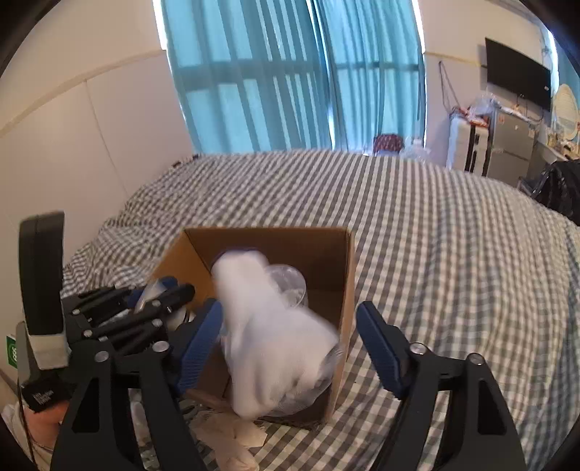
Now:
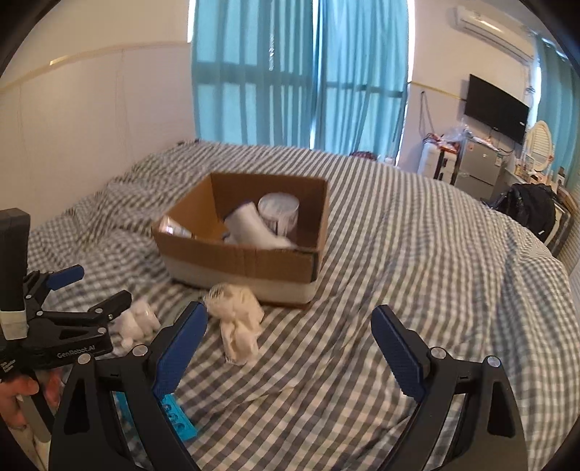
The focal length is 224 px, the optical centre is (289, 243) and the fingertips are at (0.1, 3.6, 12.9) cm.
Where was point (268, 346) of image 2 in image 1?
[272, 469]
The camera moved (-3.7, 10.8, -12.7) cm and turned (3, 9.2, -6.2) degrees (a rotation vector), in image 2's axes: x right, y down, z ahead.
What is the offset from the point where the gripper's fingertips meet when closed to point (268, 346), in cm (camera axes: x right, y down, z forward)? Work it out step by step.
Same point in image 1: (272, 469)
Lens distortion: too large to triangulate
Depth ≈ 24.4 cm
Right of the camera ≈ -2.5 cm
Down from the camera ≈ 12.2 cm
Offset = (right, down, depth) - fingertips = (-2.5, 12.2, 24.4) - (0.1, 3.6, 12.9) = (-2.6, 8.6, 11.5) cm
Between the fingers? no
